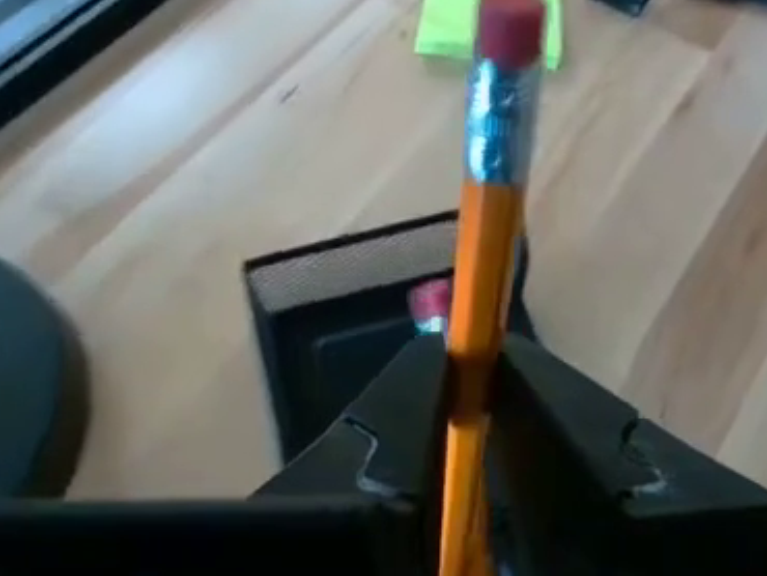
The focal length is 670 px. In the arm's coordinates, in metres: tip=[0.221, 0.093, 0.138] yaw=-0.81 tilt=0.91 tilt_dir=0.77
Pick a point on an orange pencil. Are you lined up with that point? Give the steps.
Orange pencil: at (481, 224)
Going straight down, the gripper lands at: (480, 367)
Error right in the picture ≈ -0.002 m
Error up in the picture ≈ 0.004 m
Picture right, in the arm's axes = (cos(yaw), sin(yaw)) = (cos(-0.81), sin(-0.81)) = (0.689, -0.724)
Picture up, in the arm's axes = (-sin(yaw), cos(yaw)) = (0.724, 0.689)
Move = error right × picture right + error up × picture up = -0.002 × (0.689, -0.724) + 0.004 × (0.724, 0.689) = (0.002, 0.004) m
Target = tip + move = (0.221, 0.093) + (0.002, 0.004) = (0.223, 0.097) m
Length of the move = √(0.002² + 0.004²) = 0.004 m
Lined up (within 0.02 m)? 0.004 < 0.02, so yes
